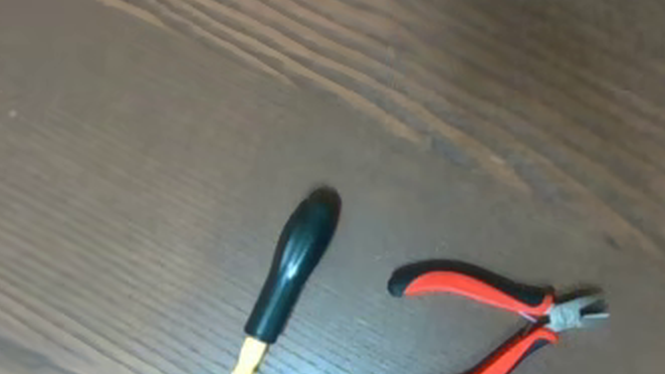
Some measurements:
(1) Please determine whether the point at (613, 113) is closer to the camera than the point at (33, 15). Reply YES or NO.
Solution: YES
(2) What distance separates the point at (226, 194) from the camera?
Solution: About 359 millimetres
(3) Could you tell me how far apart the point at (410, 318) and the point at (613, 113) really are?
Solution: About 151 millimetres
(4) What's the range from the camera to the point at (334, 296)?
Solution: About 345 millimetres
